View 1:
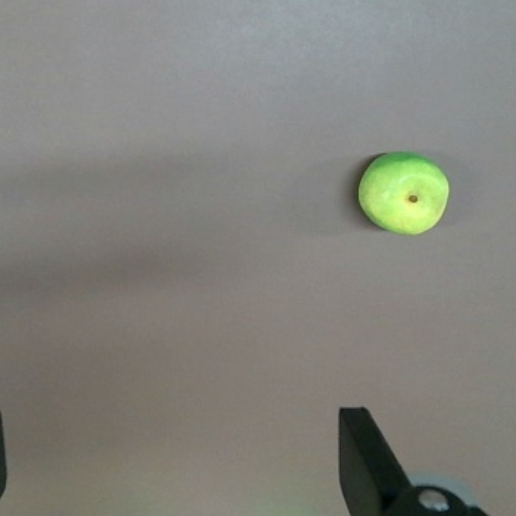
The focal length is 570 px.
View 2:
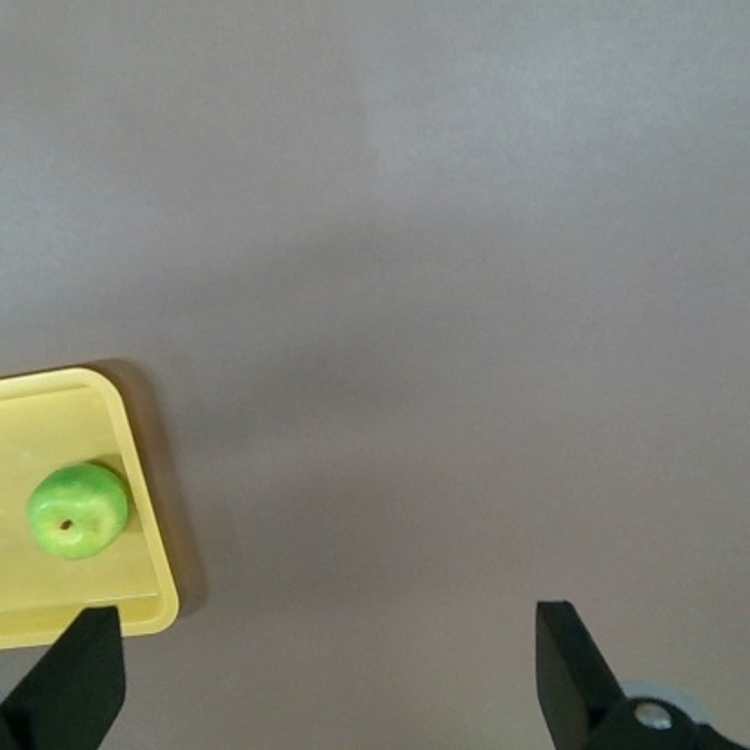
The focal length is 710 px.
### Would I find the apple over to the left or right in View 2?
Left.

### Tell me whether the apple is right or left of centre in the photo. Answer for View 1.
Right.

